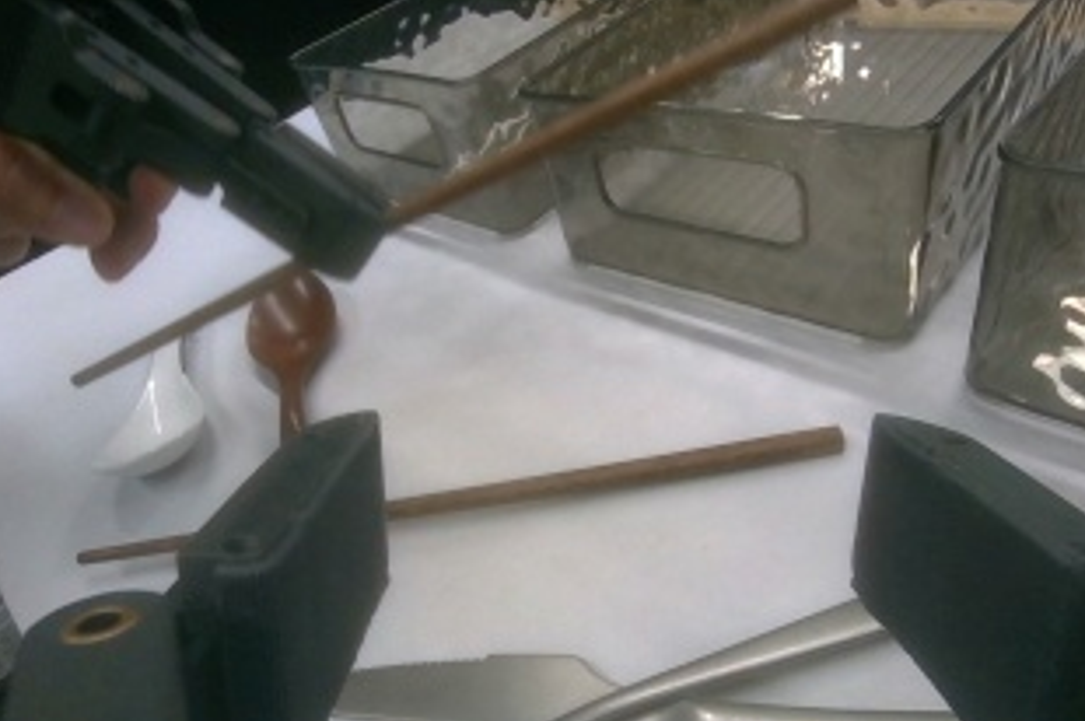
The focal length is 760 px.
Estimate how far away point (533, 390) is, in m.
0.281
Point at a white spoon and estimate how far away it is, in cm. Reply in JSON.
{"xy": [152, 418], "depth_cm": 31.5}
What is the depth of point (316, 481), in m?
0.082
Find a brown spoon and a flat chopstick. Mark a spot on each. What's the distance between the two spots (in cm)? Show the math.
Brown spoon: at (292, 334), depth ≈ 32.1 cm
Flat chopstick: at (582, 477), depth ≈ 24.1 cm
Difference in the image plane ≈ 13.1 cm
Depth difference = 32.1 − 24.1 = 8.0 cm
Distance = √(difference in the image plane² + depth difference²) = √(13.1² + 8.0²) = 15.3 cm
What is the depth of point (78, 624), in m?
0.067
